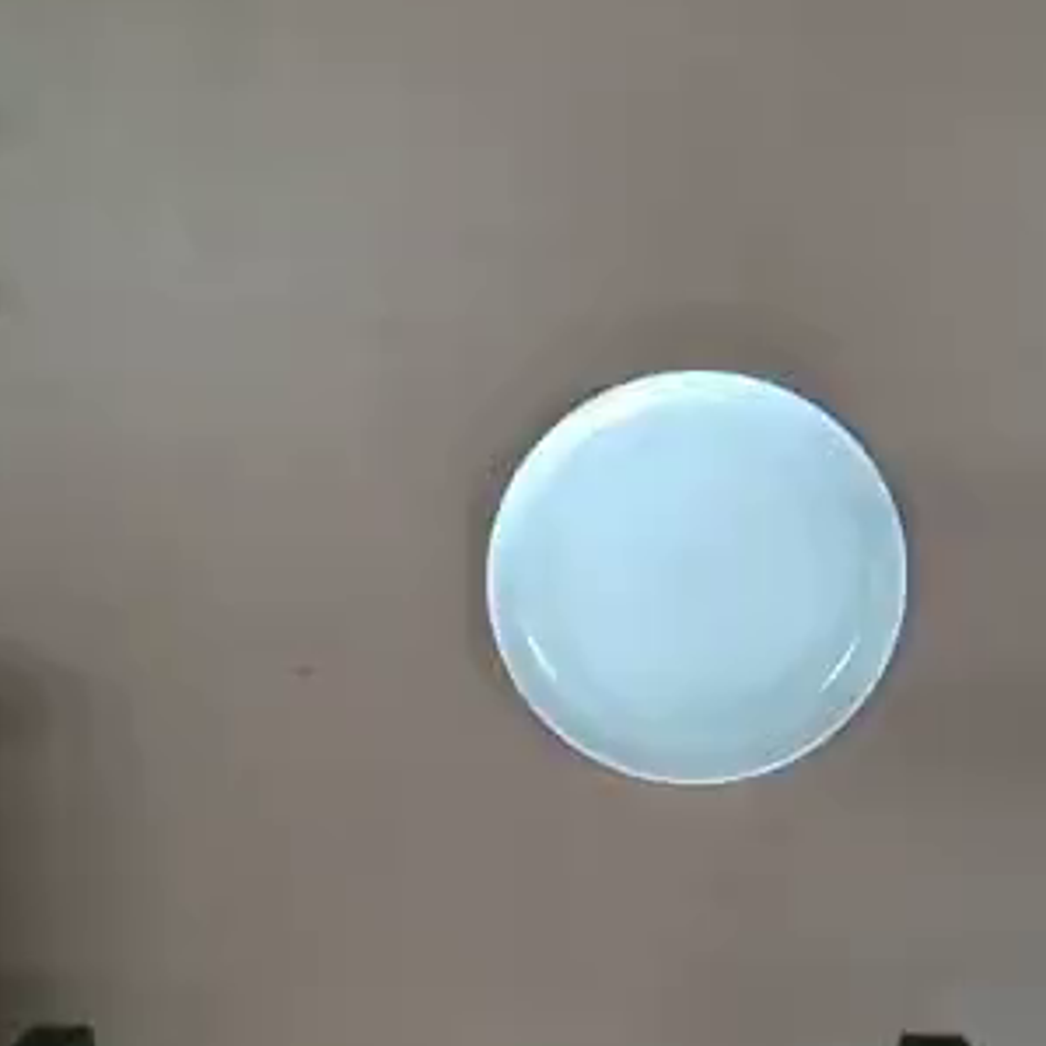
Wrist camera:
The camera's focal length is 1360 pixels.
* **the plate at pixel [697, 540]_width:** 183 mm
